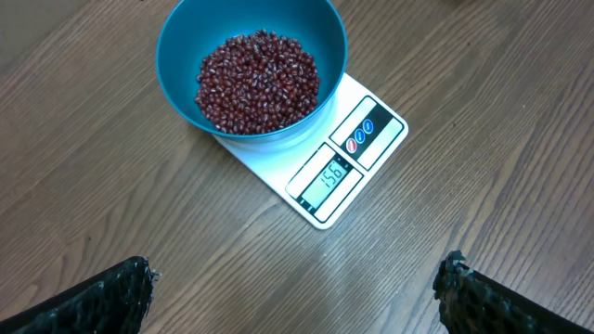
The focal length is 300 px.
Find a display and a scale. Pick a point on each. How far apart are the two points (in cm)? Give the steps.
Display: at (327, 181), depth ≈ 31.4 cm
Scale: at (318, 165), depth ≈ 31.6 cm
Difference across the image ≈ 1.8 cm
Depth difference = 31.6 - 31.4 = 0.2 cm
Straight-line distance = √(difference across the image² + depth difference²) = √(1.8² + 0.2²) = 1.8 cm
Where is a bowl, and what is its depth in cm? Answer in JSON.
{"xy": [202, 22], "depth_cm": 29.9}
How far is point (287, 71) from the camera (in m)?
0.309
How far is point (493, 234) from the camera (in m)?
0.312
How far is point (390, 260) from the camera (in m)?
0.309
